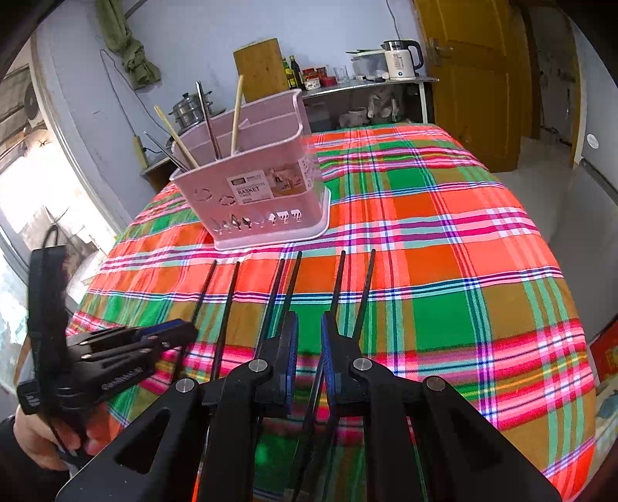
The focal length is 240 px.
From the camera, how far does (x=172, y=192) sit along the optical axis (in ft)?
1.697

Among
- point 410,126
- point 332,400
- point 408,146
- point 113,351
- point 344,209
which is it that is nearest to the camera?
point 332,400

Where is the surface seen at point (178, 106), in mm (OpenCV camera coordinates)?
(-778, -924, 1065)

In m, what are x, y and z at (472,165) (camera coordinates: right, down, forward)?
(0.224, -0.126, 0.246)

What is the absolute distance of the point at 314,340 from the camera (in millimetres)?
169

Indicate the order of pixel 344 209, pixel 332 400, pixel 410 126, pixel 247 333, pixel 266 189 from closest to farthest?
pixel 332 400 → pixel 247 333 → pixel 266 189 → pixel 344 209 → pixel 410 126

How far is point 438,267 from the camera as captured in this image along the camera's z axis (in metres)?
0.174

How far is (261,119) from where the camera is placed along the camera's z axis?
23.7 centimetres

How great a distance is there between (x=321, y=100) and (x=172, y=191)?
1.211 meters

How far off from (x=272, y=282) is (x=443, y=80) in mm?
1507

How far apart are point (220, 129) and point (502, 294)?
337 mm

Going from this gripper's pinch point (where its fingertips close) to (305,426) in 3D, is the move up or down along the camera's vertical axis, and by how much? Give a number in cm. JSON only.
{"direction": "down", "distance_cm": 7.1}

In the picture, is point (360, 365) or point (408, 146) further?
point (408, 146)

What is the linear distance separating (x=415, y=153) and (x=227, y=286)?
30.4 centimetres

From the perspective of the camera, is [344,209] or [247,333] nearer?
[247,333]

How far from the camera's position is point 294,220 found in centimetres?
24.0

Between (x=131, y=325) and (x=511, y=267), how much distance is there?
1.360 ft

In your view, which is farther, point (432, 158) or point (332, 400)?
point (432, 158)

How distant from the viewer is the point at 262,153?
0.599ft

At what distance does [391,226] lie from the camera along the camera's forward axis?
0.733 feet

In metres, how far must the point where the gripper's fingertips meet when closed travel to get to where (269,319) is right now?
0.072

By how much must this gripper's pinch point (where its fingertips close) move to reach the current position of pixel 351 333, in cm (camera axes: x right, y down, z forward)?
(3.1, 1.7, 3.5)

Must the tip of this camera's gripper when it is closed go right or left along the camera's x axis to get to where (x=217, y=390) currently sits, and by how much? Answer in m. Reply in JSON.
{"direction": "left", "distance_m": 0.031}

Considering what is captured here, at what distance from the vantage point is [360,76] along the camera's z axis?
113.3 centimetres

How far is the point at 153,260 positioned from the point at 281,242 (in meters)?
0.217

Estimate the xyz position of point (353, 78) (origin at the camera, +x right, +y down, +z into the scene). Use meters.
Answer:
(0.304, -1.190, 1.216)

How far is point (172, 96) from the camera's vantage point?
1228 mm
